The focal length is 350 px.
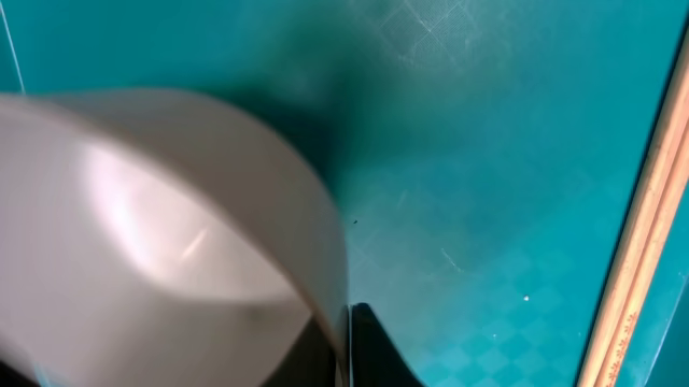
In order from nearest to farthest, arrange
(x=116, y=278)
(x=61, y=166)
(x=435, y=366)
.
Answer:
(x=61, y=166) < (x=116, y=278) < (x=435, y=366)

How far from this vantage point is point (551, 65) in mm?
122

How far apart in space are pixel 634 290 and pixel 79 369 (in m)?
0.215

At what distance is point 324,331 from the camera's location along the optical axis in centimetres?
7.4

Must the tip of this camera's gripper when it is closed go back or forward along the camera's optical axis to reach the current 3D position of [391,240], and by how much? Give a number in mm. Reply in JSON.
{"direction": "forward", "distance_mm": 52}

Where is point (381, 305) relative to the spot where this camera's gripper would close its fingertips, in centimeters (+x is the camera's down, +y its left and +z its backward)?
(1.7, -1.7, -6.3)

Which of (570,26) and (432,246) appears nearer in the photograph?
(570,26)

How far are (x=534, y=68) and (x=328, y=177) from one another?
84 millimetres

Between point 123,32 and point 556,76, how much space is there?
0.156m

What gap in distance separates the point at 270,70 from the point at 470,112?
0.075 meters

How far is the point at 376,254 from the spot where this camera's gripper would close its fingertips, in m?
0.056

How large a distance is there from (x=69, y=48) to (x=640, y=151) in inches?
8.51

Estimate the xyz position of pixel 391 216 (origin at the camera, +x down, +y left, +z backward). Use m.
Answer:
(0.009, -0.019, -0.143)

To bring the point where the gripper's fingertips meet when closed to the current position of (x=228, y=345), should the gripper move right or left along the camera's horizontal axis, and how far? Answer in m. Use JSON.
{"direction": "left", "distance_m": 0.046}

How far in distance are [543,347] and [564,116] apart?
10.6cm

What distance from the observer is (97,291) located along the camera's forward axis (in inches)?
5.17

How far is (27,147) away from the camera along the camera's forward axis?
0.104 meters

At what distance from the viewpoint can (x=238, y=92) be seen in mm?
130

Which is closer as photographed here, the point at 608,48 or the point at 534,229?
the point at 608,48

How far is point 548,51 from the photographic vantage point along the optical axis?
0.394 feet

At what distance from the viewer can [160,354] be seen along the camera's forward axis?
0.136m

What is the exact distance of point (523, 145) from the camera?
131 mm

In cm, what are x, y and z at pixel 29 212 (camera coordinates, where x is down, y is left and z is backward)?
(0.6, 10.2, -11.2)

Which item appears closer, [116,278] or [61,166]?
[61,166]

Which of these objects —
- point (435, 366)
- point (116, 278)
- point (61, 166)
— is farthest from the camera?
point (435, 366)

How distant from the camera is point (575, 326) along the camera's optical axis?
0.513ft

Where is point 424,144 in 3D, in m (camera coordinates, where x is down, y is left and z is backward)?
(-0.019, -0.030, -0.133)
